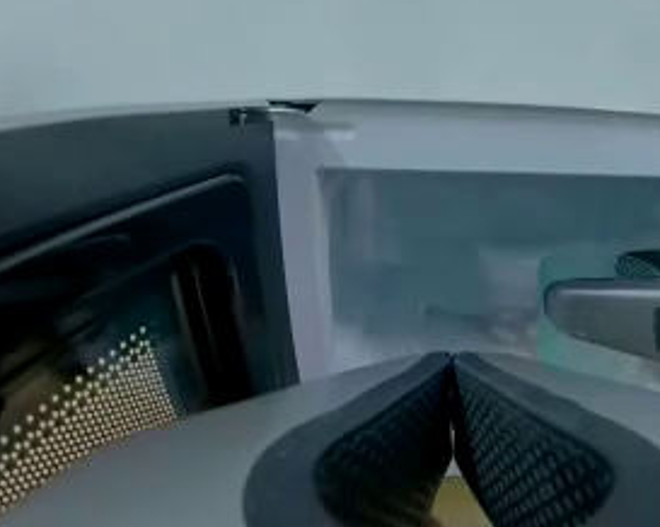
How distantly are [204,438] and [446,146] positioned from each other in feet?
0.421

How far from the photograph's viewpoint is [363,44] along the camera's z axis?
134 mm

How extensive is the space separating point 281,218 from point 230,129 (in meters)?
0.057

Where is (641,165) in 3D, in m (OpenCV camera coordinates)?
(0.138, -0.039, 0.120)

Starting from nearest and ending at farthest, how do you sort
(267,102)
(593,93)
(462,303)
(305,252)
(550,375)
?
(550,375) → (593,93) → (267,102) → (305,252) → (462,303)

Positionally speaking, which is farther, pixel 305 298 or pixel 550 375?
pixel 305 298

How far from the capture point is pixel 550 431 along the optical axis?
6.7 centimetres

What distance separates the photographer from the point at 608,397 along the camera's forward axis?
2.70 inches

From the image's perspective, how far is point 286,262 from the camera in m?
0.174

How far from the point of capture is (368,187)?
0.393m

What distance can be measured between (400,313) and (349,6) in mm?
284

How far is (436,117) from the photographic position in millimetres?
135

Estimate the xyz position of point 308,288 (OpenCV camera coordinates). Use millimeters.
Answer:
(-11, 12, 185)

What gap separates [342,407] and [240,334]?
0.071 m

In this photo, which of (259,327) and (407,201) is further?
(407,201)

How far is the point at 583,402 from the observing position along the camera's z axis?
6.9 centimetres

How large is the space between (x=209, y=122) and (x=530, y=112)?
121 mm

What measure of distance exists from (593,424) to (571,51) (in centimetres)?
13.9

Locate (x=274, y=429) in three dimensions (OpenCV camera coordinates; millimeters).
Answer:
(-13, 35, 80)

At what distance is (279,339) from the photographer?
175 millimetres

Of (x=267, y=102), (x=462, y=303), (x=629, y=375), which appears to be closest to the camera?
(x=267, y=102)

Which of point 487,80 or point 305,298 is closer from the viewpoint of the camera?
point 487,80

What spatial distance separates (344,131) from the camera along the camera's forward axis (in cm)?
14.8
